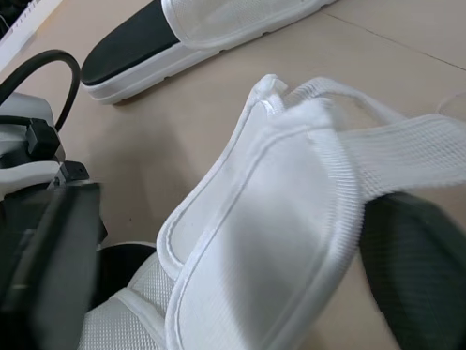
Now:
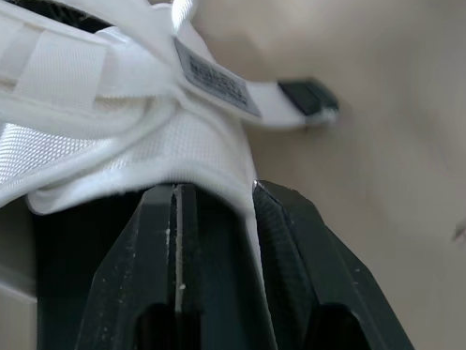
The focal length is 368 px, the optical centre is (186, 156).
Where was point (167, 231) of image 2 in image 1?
on the gripper
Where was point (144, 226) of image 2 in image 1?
on the gripper
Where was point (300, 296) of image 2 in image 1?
on the gripper
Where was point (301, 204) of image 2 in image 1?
on the gripper
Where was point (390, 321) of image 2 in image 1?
on the gripper
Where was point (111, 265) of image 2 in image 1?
on the gripper
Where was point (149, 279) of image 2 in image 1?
on the gripper
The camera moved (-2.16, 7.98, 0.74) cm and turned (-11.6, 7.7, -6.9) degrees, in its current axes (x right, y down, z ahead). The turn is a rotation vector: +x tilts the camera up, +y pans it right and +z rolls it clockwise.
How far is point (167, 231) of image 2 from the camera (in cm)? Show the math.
Same point in image 1: it moves with the camera, so can't triangulate
Depth: about 7.1 cm
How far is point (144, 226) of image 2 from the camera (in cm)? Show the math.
Same point in image 1: it moves with the camera, so can't triangulate
Depth: about 7.2 cm
